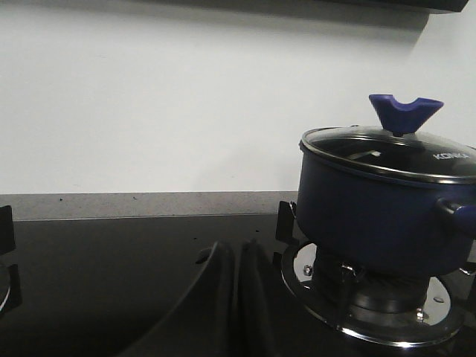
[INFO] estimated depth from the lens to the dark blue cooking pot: 27.8 cm
